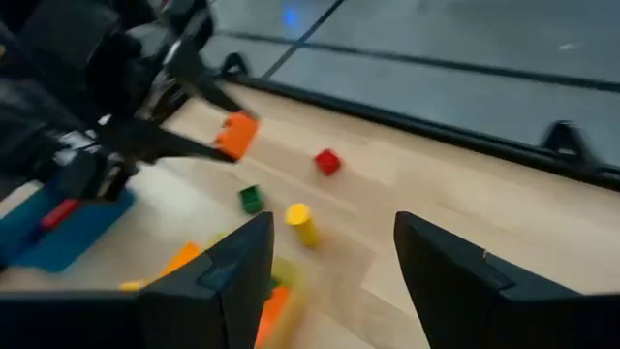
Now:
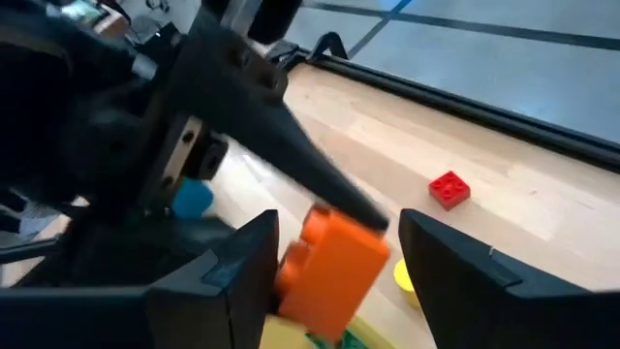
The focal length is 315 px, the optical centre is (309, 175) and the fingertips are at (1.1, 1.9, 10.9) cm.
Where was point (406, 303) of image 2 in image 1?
[298, 244]
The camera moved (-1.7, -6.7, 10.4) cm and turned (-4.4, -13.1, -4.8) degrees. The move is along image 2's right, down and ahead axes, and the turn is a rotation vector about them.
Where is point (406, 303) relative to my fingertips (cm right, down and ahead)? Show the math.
In image 1: (298, 244)
Lens distortion: small
With the camera's turn undone = (298, 244) rotated by (4.4, 13.1, 4.8) degrees = (366, 222)
Parallax in y = 222 - 303 = -81 px
Pixels from centre = 222 - 175 = 47 px
Depth = (focal length · move down - pixels from centre · move ahead) / parallax = (315 · (-6.7) - 47 · 10.4) / (-81) = (-2110.5 - 488.8) / (-81) = -2599.3 / (-81) = 32.1 cm
Right of the camera ≈ 10.0 cm
Down from the camera ≈ 13.2 cm
Offset = (right, down, depth) - fingertips = (10.0, 13.2, 32.1) - (1.1, 1.9, 10.9) = (8.9, 11.3, 21.2) cm
If I closed now, would that point be between the fingertips? no
